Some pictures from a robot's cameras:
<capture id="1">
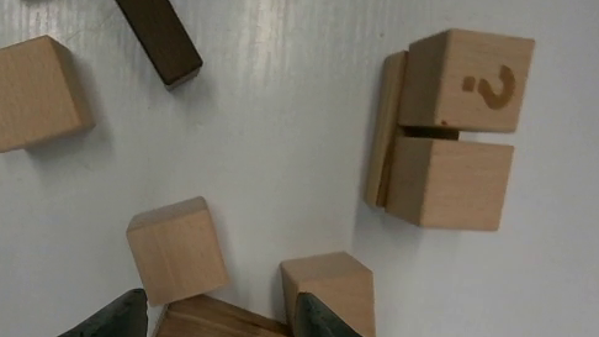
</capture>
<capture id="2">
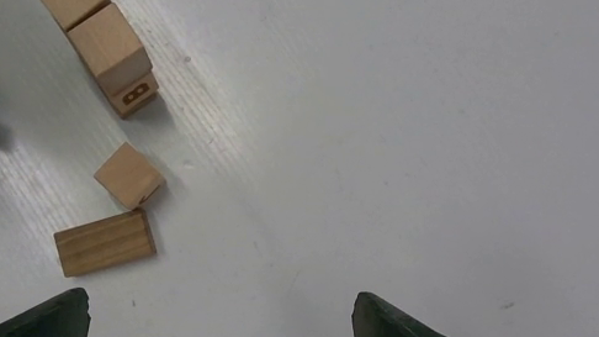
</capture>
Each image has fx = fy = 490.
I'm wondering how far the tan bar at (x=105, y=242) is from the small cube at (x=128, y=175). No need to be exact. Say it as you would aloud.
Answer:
five centimetres
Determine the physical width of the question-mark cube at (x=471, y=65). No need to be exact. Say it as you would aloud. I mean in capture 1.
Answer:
four centimetres
